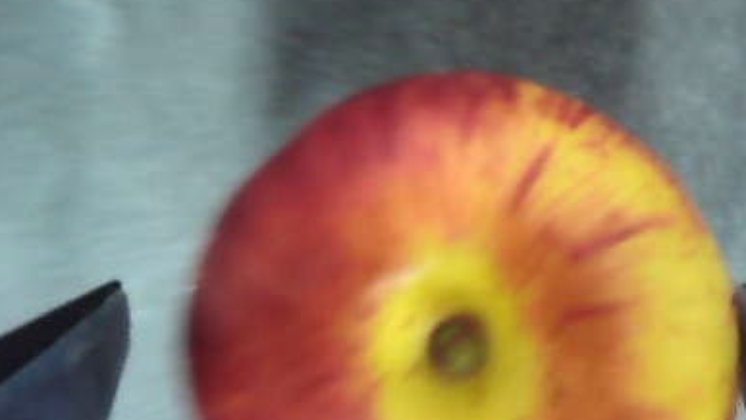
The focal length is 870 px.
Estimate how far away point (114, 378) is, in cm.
12.1
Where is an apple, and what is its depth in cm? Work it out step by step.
Position in the image: (463, 353)
Edges: (187, 337), (737, 337)
Size in the image = 737 - 187 = 550 px
Physical size ≈ 6.8 cm
Depth = focal length · physical size / size in the image = 870 · 6.8 / 550 = 10.8 cm
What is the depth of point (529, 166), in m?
0.105
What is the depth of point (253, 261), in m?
0.106
